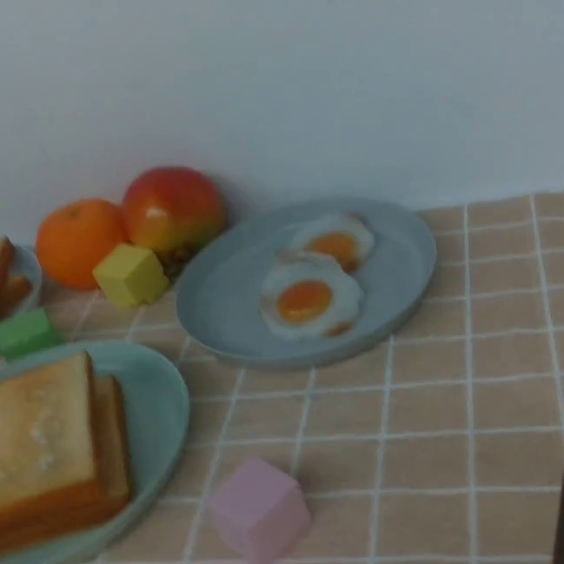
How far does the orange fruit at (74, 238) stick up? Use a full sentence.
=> As it sits, the orange fruit at (74, 238) is 6.1 centimeters tall.
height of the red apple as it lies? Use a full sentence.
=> In this pose, the height of the red apple is 7.3 centimeters.
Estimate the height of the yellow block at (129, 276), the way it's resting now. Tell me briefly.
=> The yellow block at (129, 276) rises 3.7 centimeters from the table.
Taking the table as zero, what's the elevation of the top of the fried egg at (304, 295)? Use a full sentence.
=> Measured up from the table, the highest point of the fried egg at (304, 295) is at 1.8 centimeters.
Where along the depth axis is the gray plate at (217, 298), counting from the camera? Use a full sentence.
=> The depth at the gray plate at (217, 298) is 57.3 centimeters.
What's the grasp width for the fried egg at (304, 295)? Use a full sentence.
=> A gripper closing on the fried egg at (304, 295) needs an opening of about 7.2 centimeters.
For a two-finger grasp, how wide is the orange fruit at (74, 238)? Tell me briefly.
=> Edge to edge, the orange fruit at (74, 238) spans 5.8 centimeters.
